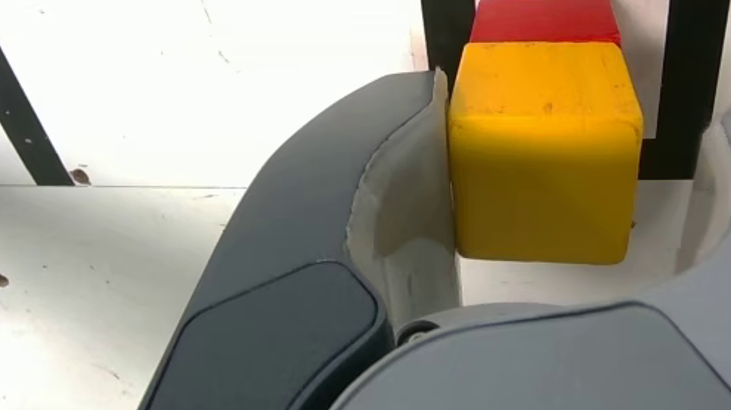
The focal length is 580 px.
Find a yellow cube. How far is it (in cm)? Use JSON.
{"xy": [544, 118], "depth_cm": 11.6}
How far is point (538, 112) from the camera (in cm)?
11.8
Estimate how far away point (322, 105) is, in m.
0.218
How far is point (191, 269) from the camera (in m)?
0.277
